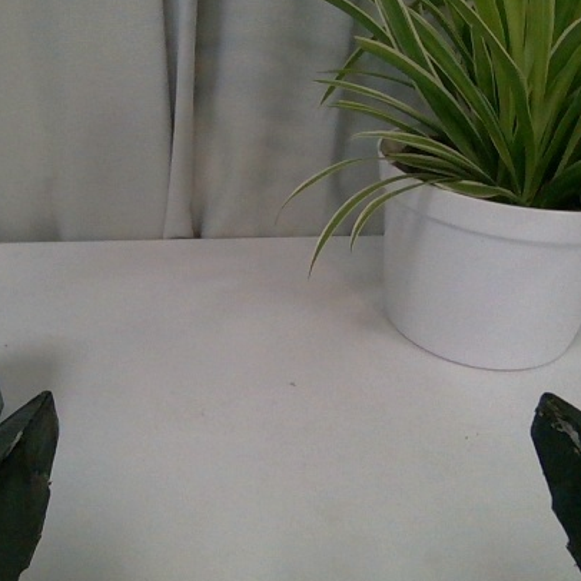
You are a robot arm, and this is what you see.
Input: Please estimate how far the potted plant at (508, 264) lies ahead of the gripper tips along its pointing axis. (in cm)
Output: 23.0 cm
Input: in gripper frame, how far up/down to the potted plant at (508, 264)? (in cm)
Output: Down by 9.7 cm
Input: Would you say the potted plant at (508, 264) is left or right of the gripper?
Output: Right
